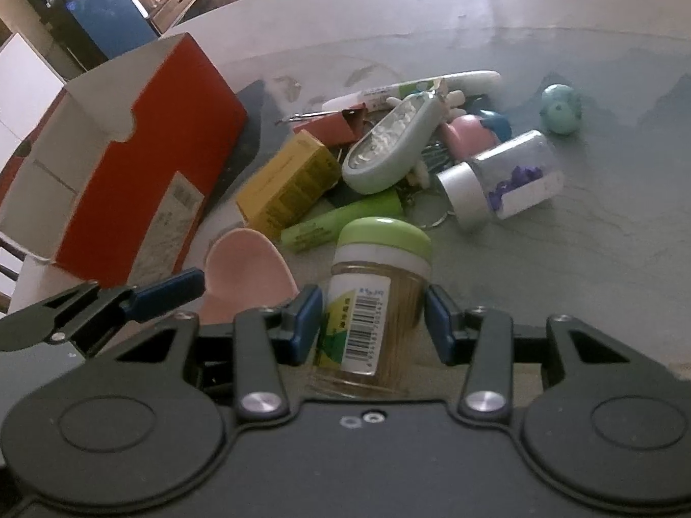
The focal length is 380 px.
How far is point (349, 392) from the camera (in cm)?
11.6
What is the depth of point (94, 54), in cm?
167.2
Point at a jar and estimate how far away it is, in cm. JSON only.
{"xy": [517, 175], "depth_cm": 20.7}
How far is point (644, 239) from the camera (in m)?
0.191
